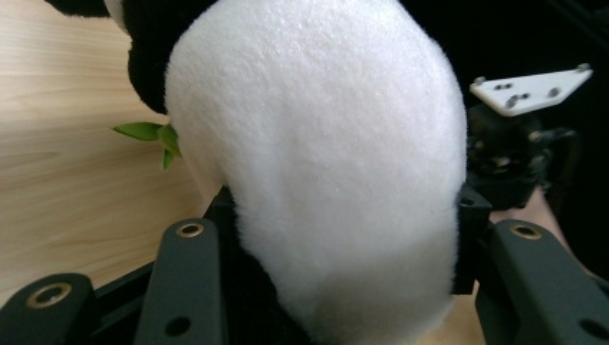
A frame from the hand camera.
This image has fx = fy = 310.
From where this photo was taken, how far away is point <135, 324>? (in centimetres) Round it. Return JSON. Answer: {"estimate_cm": 7}
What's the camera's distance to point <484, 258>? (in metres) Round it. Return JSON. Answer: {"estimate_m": 0.07}
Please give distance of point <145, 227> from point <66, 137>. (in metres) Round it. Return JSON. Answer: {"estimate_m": 0.08}
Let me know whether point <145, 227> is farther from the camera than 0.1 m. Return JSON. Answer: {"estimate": true}
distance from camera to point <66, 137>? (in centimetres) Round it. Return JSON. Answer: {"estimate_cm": 20}
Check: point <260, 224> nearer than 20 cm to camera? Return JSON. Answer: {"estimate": true}
